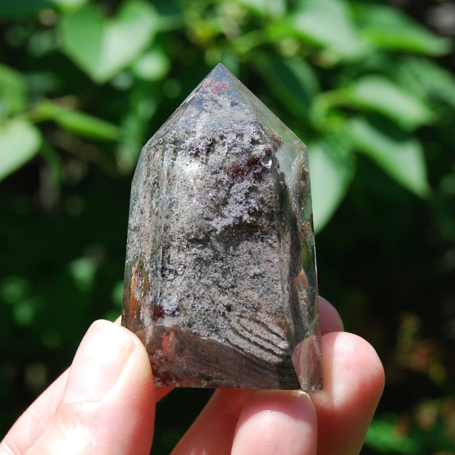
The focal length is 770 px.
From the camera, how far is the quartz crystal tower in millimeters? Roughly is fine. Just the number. 138
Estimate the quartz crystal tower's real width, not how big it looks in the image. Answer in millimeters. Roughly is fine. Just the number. 34
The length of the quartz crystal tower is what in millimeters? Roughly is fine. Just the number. 57
